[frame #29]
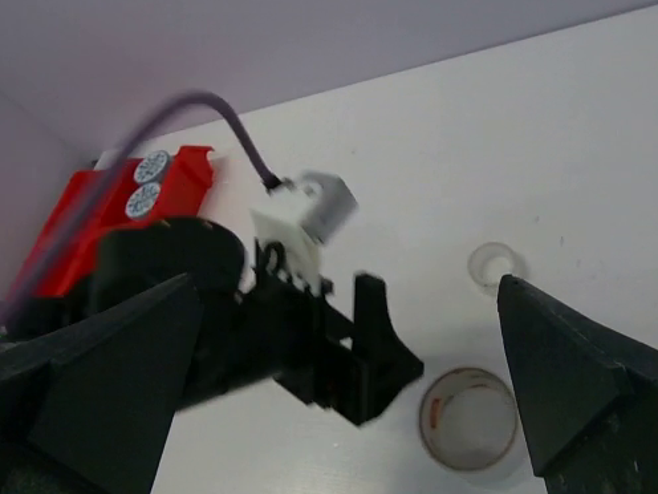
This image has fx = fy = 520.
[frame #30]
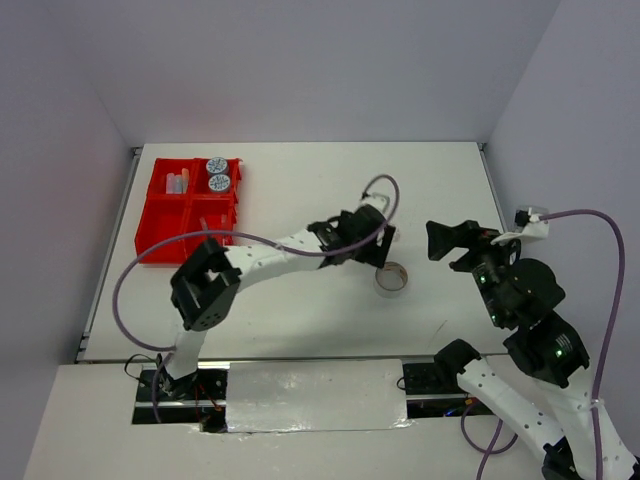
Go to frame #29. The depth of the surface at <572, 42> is 627mm.
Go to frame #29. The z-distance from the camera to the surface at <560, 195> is 525mm.
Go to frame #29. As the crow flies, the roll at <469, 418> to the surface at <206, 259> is 304mm.
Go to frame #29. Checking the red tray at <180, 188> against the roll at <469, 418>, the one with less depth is the roll.
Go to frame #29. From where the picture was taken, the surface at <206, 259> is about 260mm away.
